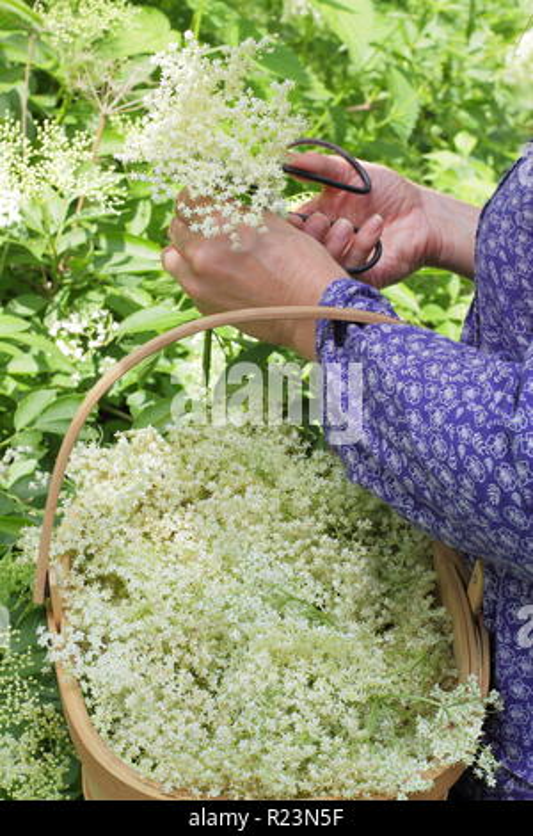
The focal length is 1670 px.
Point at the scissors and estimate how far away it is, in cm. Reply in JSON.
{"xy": [336, 185], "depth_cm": 148.3}
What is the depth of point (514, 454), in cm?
116.8
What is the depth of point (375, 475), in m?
1.318
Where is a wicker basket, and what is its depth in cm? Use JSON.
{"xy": [77, 717], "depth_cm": 126.1}
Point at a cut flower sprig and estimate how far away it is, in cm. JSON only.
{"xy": [215, 136], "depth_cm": 137.3}
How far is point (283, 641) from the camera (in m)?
1.312
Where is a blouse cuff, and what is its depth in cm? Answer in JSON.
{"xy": [349, 299], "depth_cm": 134.1}
